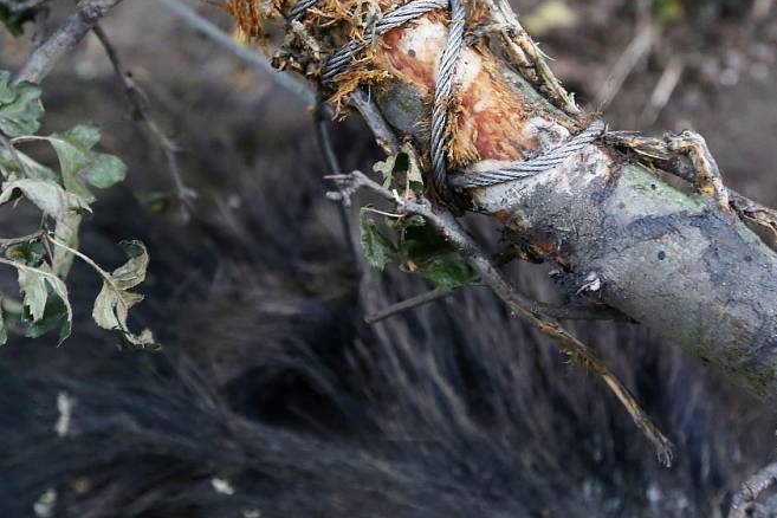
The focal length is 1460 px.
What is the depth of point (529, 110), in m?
0.336
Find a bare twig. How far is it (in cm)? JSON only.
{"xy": [515, 299], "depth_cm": 33.5}
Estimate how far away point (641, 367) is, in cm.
46.8
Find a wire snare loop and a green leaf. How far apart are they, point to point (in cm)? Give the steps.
Wire snare loop: pixel (440, 77), depth ≈ 32.9 cm
Green leaf: pixel (123, 296), depth ≈ 34.7 cm
Difference in the image plane ≈ 9.1 cm
Depth difference = 34.7 - 32.9 = 1.8 cm
Distance = √(difference in the image plane² + depth difference²) = √(9.1² + 1.8²) = 9.3 cm
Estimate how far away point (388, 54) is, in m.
0.336
